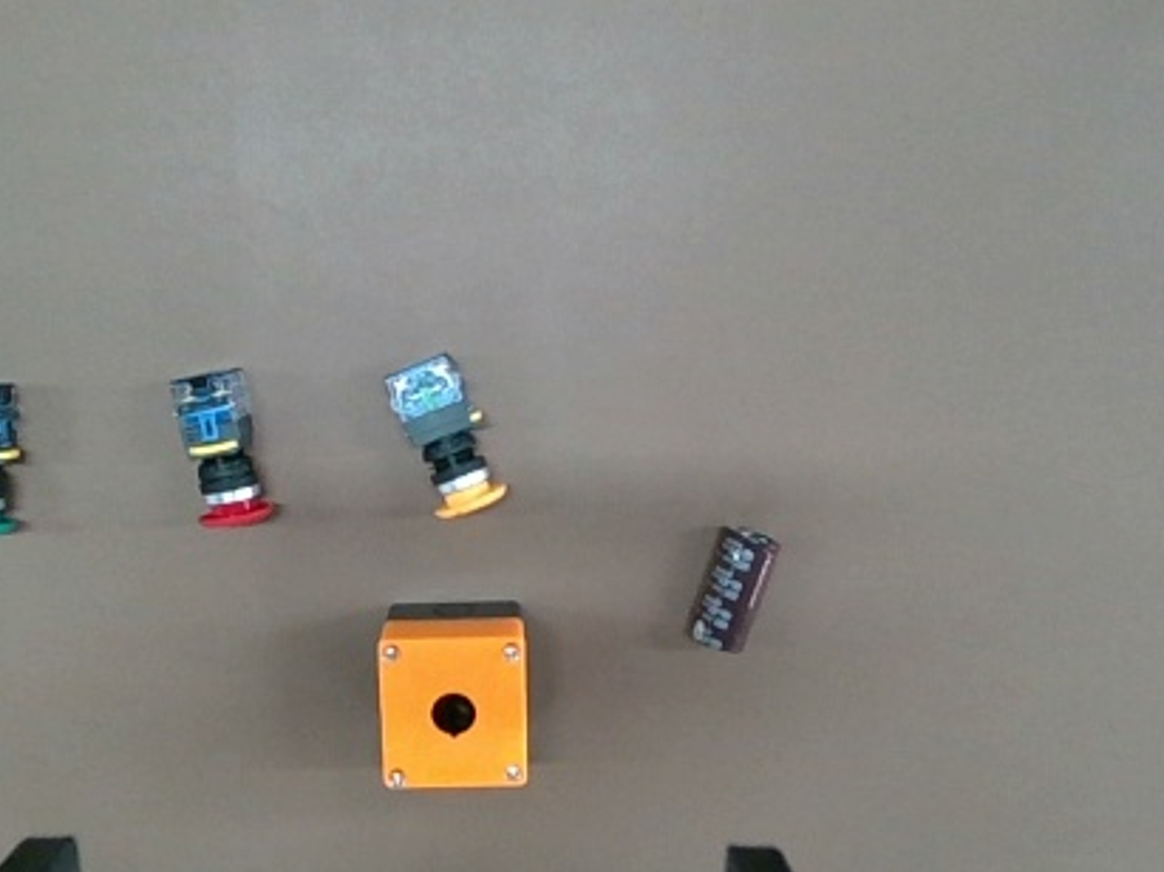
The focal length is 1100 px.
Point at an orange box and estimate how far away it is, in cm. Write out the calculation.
Location: (451, 655)
Opposite edges: (453, 604), (453, 785)
Size in pixels = 785 - 604 = 181 px
Real size ≈ 9.2 cm
Depth = focal length · real size / size in pixels = 1100 · 9.2 / 181 = 55.9 cm
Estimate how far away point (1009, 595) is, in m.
0.596
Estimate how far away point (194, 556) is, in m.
0.590
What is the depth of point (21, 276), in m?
0.563
